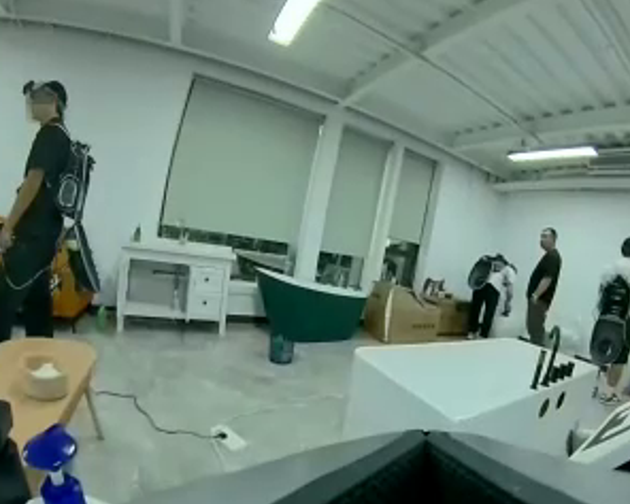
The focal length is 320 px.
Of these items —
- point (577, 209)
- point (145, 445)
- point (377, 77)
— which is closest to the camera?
point (145, 445)

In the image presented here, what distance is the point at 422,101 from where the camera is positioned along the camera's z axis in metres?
3.483

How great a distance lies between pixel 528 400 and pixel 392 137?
385.8 centimetres

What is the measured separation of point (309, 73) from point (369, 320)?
116.06 inches

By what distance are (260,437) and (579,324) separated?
413.0 cm

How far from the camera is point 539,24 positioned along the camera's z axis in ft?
5.470

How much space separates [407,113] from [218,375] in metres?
3.653

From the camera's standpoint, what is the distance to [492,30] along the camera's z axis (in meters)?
1.959

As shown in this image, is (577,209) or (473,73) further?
(577,209)

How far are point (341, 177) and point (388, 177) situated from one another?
2.165 feet

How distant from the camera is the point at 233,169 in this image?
12.277 ft

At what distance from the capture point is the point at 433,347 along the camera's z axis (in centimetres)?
166.2

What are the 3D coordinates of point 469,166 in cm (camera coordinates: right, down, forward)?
(230.9, -137.9, 451.0)

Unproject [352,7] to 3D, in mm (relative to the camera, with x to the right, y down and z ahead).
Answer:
(174, -1931, 2255)

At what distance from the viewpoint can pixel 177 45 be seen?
300.8 centimetres

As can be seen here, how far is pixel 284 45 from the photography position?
309.6 cm

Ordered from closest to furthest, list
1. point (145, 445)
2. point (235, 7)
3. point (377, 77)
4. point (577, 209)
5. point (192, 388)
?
point (145, 445), point (192, 388), point (235, 7), point (377, 77), point (577, 209)

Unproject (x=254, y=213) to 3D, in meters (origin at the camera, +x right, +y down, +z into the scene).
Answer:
(-0.709, -0.445, 3.886)

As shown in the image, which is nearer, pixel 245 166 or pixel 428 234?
pixel 245 166

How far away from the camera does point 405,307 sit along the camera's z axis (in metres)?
3.600

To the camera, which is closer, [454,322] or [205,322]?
[205,322]

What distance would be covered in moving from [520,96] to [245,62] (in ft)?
9.313

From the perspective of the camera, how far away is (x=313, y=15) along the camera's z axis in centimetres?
250.3
